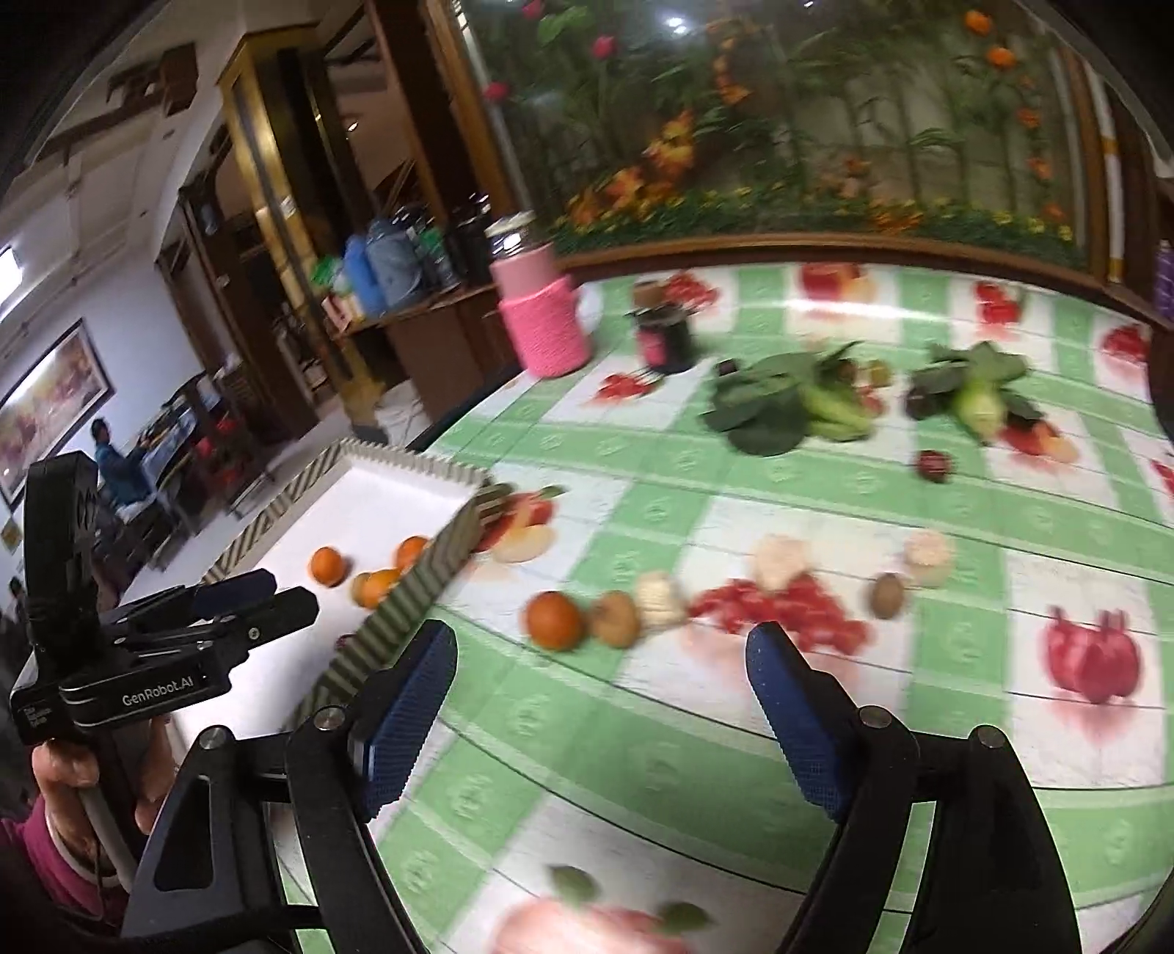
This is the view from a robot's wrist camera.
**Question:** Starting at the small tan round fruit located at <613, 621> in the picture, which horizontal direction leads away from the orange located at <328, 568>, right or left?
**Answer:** Right

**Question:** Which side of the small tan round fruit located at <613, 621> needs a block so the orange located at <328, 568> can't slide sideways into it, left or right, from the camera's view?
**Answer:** Left

